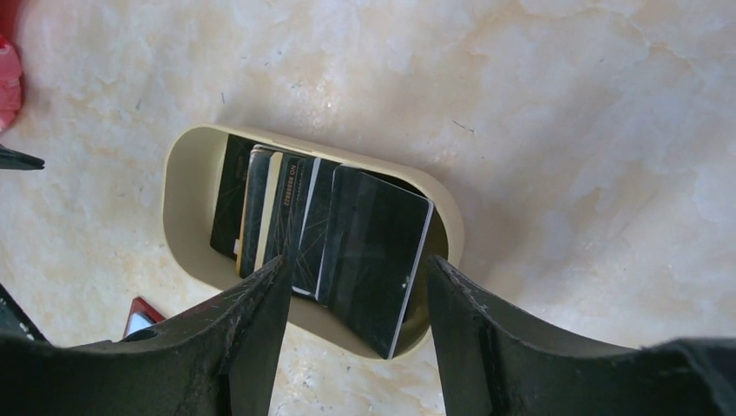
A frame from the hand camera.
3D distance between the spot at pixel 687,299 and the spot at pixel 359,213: 16.1 centimeters.
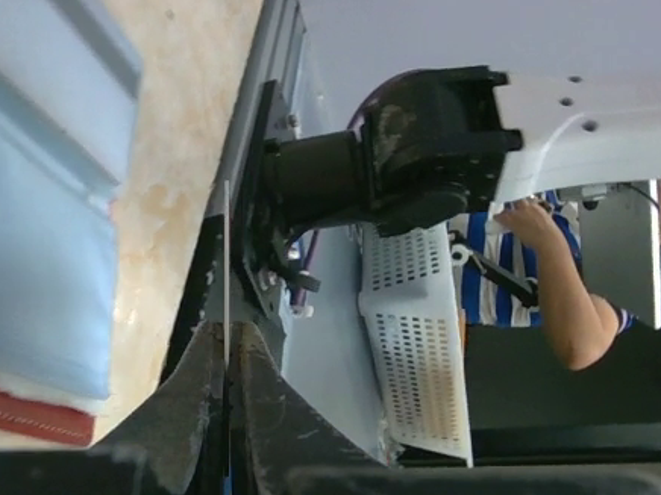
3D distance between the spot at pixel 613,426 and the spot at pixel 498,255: 331.3 centimeters.
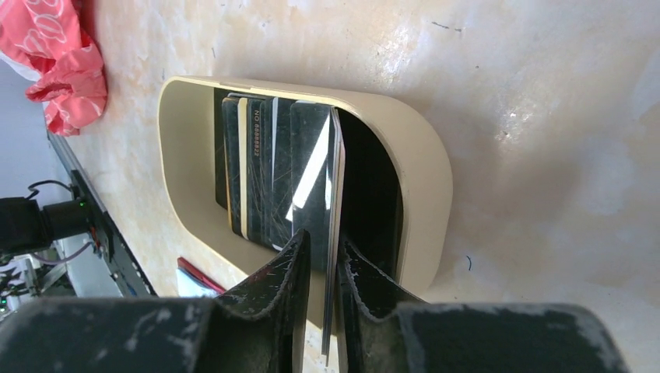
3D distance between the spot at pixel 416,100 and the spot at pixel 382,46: 2.9 centimeters.
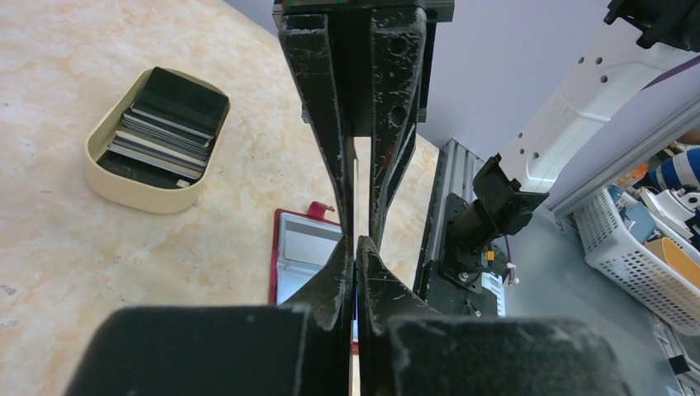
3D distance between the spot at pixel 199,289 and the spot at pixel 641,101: 79.3 centimeters.
